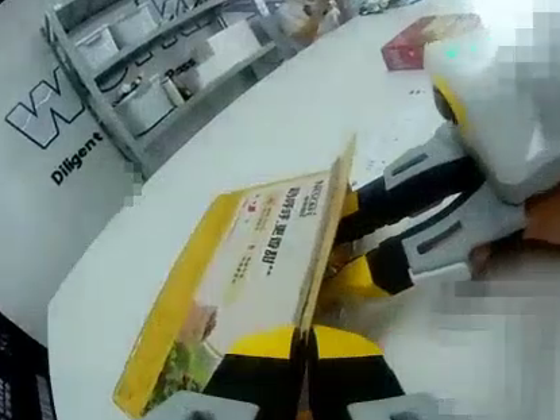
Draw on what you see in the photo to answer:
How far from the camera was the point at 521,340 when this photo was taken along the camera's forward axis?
0.113 metres

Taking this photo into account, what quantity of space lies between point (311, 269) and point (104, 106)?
1756 millimetres

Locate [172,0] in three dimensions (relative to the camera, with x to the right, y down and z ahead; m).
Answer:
(-1.127, -1.981, 2.058)

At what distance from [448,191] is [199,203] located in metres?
0.374

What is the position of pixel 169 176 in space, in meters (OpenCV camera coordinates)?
(-0.258, -0.075, 0.622)

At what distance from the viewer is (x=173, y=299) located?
0.204 metres

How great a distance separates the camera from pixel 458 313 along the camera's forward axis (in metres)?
0.152

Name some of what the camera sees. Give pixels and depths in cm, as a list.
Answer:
- flat yellow coffee package (251,259): 19.1 cm
- red box (408,43): 39.0 cm

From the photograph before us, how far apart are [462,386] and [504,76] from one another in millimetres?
167

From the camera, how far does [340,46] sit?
0.755 m

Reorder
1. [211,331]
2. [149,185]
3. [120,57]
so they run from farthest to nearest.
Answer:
[120,57] > [149,185] > [211,331]

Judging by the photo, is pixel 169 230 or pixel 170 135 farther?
pixel 170 135

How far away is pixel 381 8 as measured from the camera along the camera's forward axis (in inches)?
38.38

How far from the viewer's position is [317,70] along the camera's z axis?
648 mm

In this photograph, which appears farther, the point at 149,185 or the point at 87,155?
the point at 87,155

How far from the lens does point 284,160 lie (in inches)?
15.82

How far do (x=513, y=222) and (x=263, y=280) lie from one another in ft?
0.470

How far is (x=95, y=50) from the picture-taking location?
4.355 ft
